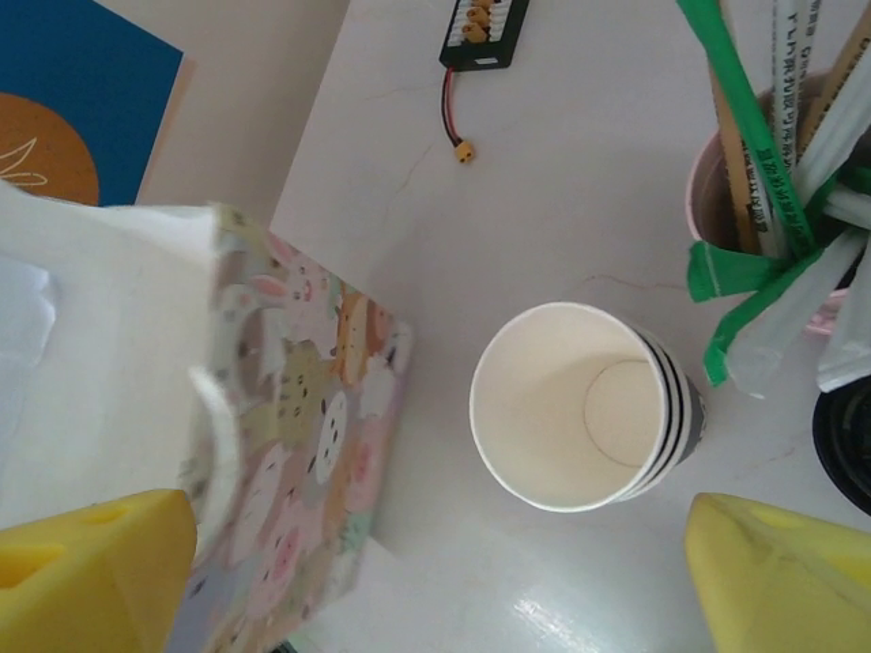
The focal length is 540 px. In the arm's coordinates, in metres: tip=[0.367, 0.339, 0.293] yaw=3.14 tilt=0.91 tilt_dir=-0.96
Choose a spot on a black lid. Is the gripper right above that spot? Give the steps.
Black lid: pixel (841, 415)
Where the gripper would land: (718, 474)
Error right in the image ≈ 0.061 m
Error up in the image ≈ 0.029 m
Image right, in the arm's axes = (cos(yaw), sin(yaw)) = (cos(3.14), sin(3.14)) = (-1.000, 0.002)
Image up, in the arm's axes = (-sin(yaw), cos(yaw)) = (-0.002, -1.000)
Move = error right · image right + error up · image up = 0.061 · (-1.000, 0.002) + 0.029 · (-0.002, -1.000) = (-0.061, -0.029) m
New position = tip + move = (0.367, 0.339) + (-0.061, -0.029) = (0.306, 0.310) m
Length of the move = √((-0.061)² + (-0.029)²) = 0.068 m
Lined up (within 0.02 m)? 0.068 ≥ 0.02, so no
